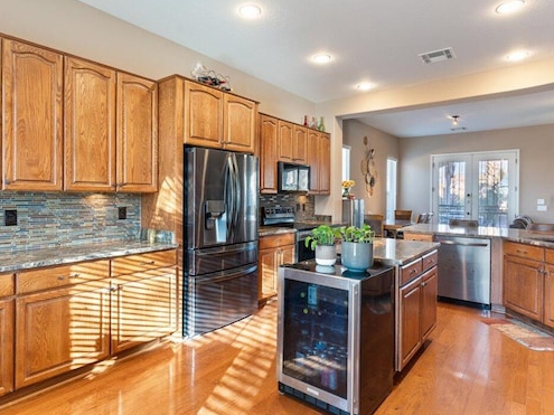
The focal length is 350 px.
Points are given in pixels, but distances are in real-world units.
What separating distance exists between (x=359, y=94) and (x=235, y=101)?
2.45 m

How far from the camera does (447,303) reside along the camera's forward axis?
426 cm

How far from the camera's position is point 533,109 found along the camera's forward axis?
19.6ft

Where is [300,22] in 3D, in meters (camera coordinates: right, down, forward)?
(0.21, -1.66, 3.05)

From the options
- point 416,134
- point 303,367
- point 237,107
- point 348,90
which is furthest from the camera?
point 416,134

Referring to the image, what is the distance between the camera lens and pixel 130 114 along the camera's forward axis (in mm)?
2886

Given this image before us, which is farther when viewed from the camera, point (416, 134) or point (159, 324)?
point (416, 134)

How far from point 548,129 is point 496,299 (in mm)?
5270

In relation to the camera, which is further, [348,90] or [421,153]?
[421,153]

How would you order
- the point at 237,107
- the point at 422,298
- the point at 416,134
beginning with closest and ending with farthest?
the point at 422,298, the point at 237,107, the point at 416,134

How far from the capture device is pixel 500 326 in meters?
3.55

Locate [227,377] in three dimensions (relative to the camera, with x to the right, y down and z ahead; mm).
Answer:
(-357, 1221, 2520)

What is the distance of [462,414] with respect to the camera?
2126mm

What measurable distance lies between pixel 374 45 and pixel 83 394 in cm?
388

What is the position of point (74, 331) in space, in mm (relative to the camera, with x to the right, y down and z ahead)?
(-1393, 850, 2375)

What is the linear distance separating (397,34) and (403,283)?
2364 mm

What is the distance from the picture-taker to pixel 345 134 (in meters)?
6.53

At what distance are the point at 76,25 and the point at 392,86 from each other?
388 cm

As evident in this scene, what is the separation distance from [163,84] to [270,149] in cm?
169

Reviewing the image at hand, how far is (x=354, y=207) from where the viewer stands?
580 centimetres

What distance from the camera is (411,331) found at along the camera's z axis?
2.59 m

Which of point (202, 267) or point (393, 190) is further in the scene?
point (393, 190)

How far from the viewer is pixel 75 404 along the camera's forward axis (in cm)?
218
